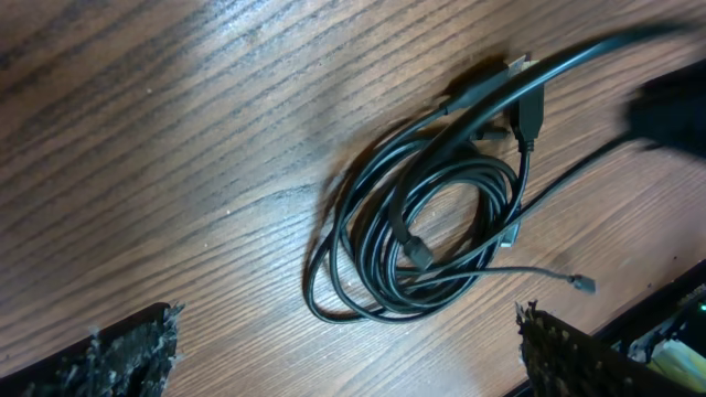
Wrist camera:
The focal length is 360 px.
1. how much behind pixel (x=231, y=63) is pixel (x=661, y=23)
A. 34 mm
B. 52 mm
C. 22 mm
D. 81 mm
D. 81 mm
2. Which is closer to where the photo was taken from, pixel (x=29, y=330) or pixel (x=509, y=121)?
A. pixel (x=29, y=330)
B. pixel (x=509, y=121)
A. pixel (x=29, y=330)
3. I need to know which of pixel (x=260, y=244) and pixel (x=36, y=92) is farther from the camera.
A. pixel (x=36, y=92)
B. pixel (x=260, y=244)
B. pixel (x=260, y=244)
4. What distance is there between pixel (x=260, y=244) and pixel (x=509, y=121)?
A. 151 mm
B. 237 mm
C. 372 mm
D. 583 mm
A. 151 mm
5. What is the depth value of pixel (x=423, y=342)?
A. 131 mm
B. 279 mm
B. 279 mm
